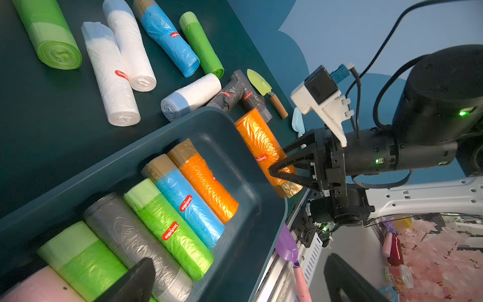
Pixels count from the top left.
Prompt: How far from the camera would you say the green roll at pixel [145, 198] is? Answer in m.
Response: It's roughly 0.217 m from the lens.

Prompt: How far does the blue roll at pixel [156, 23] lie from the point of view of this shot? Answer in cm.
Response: Maybe 31.8 cm.

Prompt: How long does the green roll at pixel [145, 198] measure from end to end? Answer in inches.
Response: I'd guess 5.6 in.

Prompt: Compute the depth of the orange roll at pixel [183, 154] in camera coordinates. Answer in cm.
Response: 26.8 cm from the camera.

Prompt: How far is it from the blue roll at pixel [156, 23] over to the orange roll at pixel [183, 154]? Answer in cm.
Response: Straight line: 24.8 cm.

